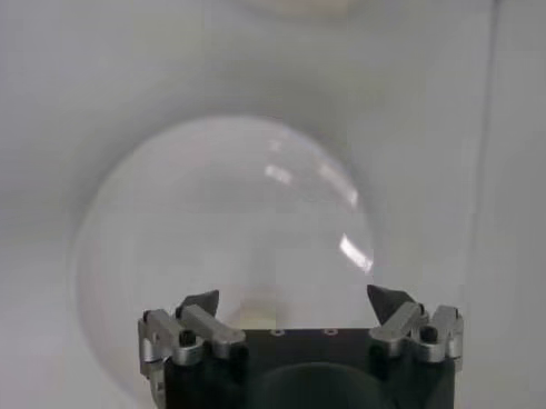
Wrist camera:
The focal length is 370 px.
* **the surface at (436,215) minus the plate near (221,212) depth:** 9.5 cm
* **estimated 3D distance, the surface at (21,253) to the plate near (221,212):** 18.8 cm
* **the surface at (219,311) or the surface at (417,268) in front:** the surface at (219,311)
* **nearer the camera, the surface at (363,272) or the surface at (21,253):** the surface at (21,253)
* **estimated depth of the surface at (335,260):** 42.9 cm
* **camera-to-surface at (42,103) distance:** 33.9 cm
